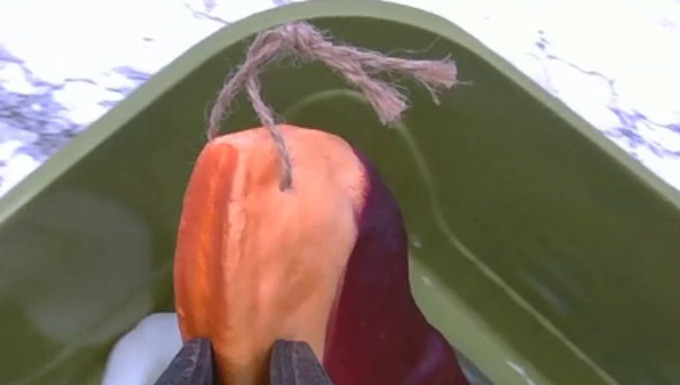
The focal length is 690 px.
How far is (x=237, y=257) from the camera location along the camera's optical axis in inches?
5.17

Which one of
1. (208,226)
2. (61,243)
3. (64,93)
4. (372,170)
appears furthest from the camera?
(64,93)

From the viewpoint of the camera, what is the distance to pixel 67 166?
208 mm

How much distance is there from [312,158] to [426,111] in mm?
133

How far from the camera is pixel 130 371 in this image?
0.303 metres

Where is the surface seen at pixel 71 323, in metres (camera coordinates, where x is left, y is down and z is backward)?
(0.113, 0.055, -0.277)

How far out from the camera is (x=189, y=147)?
0.828 ft

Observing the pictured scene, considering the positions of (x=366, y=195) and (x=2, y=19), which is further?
(x=2, y=19)

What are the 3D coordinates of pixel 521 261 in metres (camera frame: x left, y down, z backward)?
(-0.074, 0.029, -0.291)

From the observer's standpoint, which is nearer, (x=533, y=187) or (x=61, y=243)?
(x=61, y=243)

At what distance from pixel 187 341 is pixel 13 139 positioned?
0.318m

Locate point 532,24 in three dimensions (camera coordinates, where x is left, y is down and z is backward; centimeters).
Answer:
(-11.9, -10.4, -46.0)

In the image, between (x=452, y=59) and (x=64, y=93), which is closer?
(x=452, y=59)

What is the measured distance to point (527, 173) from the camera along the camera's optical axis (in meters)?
0.255

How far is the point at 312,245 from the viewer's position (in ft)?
0.457

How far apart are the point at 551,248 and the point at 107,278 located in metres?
0.177

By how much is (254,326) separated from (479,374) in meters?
0.226

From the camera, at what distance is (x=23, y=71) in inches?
16.63

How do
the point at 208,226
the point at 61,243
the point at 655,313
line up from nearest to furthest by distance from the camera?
the point at 208,226
the point at 61,243
the point at 655,313

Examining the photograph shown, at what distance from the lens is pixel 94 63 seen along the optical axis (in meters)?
0.428

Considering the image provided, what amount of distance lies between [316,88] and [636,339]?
0.509 ft

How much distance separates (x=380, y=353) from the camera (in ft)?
0.494

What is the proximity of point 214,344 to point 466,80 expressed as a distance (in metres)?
0.147
